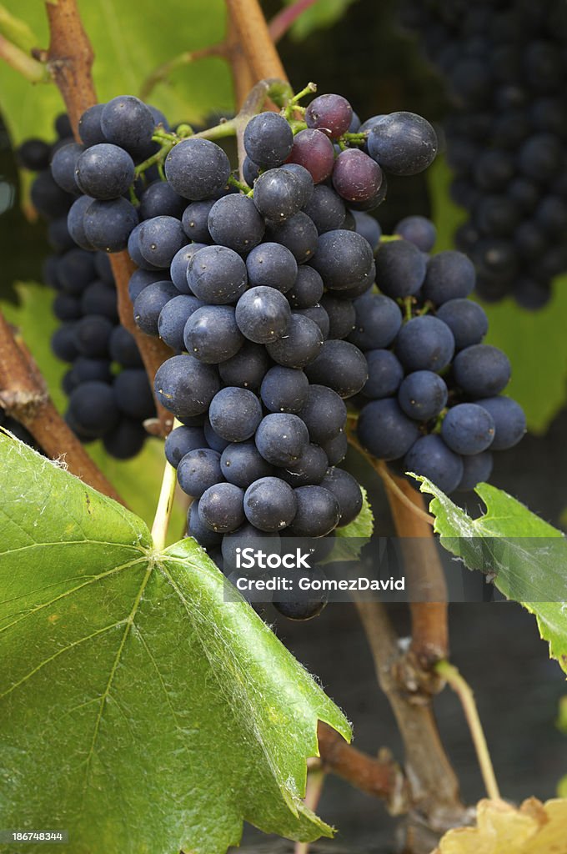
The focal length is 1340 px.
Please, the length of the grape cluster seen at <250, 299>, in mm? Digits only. 120
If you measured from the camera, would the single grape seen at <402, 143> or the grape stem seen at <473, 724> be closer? single grape
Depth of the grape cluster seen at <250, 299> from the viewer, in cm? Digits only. 31.3
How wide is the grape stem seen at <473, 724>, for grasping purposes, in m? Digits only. 0.004
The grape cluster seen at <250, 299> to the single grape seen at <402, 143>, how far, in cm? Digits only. 5.8
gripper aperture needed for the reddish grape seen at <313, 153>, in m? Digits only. 0.013
